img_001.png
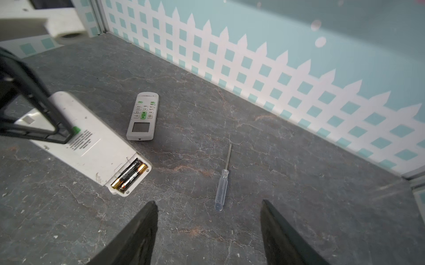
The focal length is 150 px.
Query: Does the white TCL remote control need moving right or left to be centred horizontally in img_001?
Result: right
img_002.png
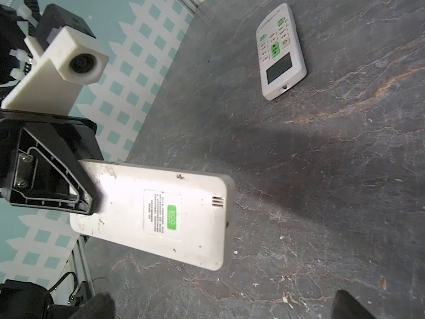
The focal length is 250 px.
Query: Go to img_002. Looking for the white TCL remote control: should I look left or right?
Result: right
